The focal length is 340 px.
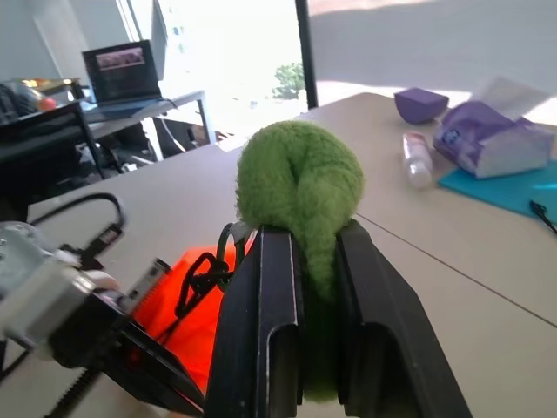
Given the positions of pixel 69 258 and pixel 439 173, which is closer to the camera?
pixel 69 258

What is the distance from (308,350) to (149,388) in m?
0.171

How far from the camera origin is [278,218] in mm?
83

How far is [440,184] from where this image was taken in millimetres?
447

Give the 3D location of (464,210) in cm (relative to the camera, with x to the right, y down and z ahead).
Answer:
(21.6, 0.2, 39.2)

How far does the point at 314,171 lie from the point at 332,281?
27mm

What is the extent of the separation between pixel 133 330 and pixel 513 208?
0.394 meters

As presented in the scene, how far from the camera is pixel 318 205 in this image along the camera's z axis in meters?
0.079

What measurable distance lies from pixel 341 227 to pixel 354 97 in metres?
0.827

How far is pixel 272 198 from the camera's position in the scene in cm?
8.5

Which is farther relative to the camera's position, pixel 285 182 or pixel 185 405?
pixel 185 405

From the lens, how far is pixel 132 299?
0.217m

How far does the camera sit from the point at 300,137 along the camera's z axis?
3.53 inches

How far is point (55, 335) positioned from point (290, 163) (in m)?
0.183

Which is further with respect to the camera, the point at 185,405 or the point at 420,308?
the point at 185,405

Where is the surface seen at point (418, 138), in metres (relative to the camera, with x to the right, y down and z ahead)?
(0.211, -0.102, 0.507)

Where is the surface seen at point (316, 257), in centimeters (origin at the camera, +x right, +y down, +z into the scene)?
(0.9, 1.1, 7.6)

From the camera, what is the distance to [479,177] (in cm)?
44.3

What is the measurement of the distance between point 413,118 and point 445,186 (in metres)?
0.254

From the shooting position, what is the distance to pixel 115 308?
20.3 centimetres

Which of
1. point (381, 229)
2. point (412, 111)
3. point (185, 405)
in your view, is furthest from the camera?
point (412, 111)

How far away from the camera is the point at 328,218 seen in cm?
7.8

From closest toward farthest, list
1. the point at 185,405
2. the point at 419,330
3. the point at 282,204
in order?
the point at 419,330 → the point at 282,204 → the point at 185,405
